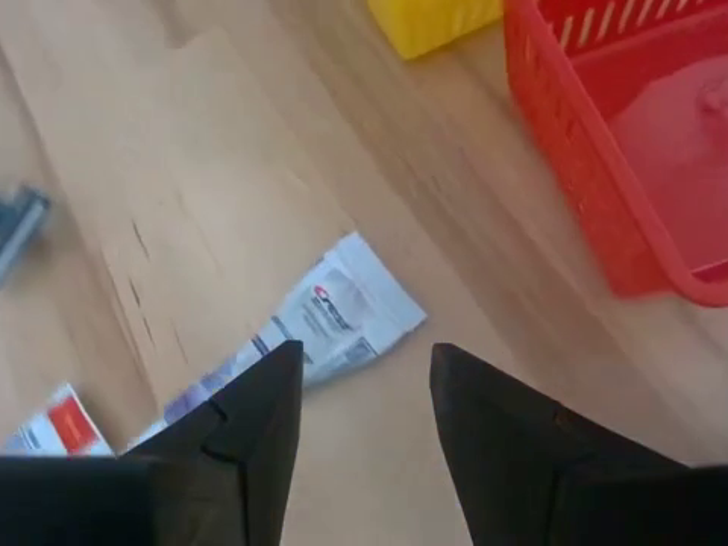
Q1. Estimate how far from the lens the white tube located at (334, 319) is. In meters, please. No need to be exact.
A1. It's about 0.15 m away.

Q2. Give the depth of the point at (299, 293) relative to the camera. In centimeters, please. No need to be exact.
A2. 15 cm or so.

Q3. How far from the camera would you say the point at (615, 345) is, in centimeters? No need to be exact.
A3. Close to 16 cm.

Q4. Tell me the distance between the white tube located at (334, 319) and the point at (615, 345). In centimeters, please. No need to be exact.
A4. Close to 9 cm.

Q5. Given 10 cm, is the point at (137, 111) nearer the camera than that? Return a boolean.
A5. false

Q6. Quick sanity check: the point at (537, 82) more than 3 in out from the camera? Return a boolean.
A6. true

